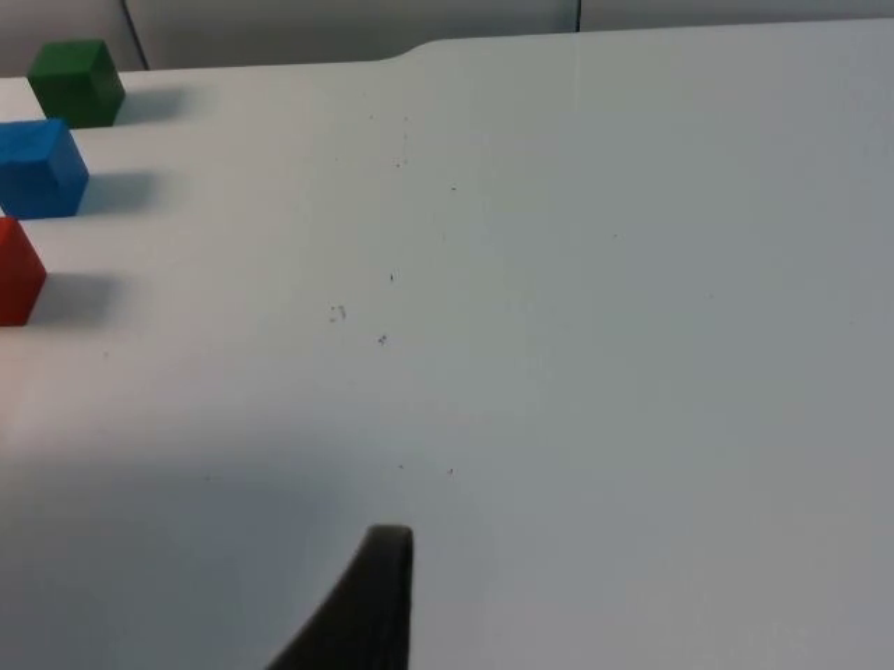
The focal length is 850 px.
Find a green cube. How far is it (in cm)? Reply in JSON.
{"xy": [76, 81], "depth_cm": 66.2}
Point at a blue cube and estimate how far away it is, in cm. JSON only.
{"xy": [42, 169], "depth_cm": 58.8}
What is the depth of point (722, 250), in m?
0.554
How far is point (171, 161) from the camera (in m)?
0.659
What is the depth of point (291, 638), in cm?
40.1
